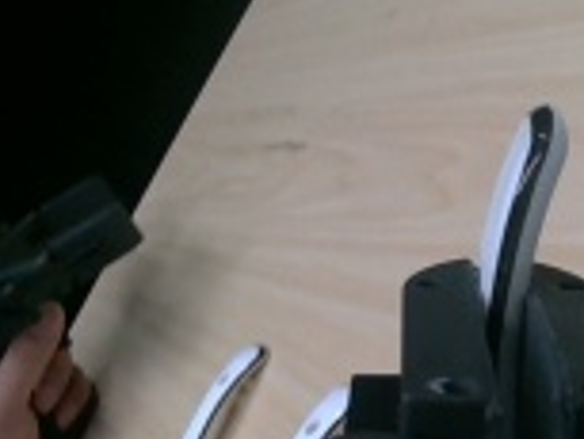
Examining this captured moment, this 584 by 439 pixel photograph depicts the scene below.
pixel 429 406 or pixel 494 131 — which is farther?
pixel 494 131

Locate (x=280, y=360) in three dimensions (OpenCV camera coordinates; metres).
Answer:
(-0.004, 0.059, 0.350)

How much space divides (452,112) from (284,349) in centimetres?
12.1

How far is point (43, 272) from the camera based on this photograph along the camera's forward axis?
0.411 meters

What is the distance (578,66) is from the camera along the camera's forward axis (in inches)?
11.36

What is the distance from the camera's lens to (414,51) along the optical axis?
39.4 cm

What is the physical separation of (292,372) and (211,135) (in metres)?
0.264

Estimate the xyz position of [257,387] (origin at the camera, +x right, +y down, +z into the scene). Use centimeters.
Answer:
(-1.4, 7.1, 35.4)

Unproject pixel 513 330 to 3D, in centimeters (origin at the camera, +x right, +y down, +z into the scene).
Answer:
(2.5, 1.3, 9.2)

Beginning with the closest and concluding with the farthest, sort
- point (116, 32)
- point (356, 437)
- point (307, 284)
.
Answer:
point (356, 437)
point (307, 284)
point (116, 32)

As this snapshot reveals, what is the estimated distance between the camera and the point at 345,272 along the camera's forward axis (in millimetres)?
344

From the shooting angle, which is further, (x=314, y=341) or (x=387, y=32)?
(x=387, y=32)

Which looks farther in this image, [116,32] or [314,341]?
[116,32]

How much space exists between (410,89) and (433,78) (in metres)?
0.015

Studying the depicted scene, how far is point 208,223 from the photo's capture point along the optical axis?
49.2cm

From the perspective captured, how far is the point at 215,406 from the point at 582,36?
0.686 feet

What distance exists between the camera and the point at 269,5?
1.997 feet

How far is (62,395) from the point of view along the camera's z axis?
46.7 centimetres

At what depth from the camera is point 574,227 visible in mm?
250

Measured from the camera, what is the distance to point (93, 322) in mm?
567

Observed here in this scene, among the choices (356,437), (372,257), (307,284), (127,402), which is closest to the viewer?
(356,437)

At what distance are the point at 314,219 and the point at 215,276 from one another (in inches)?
3.18

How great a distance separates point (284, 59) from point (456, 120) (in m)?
0.216
